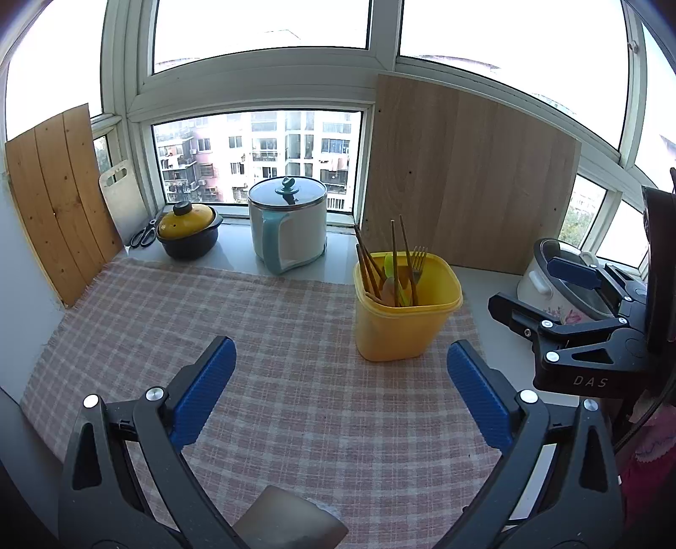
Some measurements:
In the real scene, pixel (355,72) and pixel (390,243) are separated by 399 mm, point to point.
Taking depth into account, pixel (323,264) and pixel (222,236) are 293 mm apart.
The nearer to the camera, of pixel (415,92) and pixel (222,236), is pixel (415,92).
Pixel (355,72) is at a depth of 433 mm.
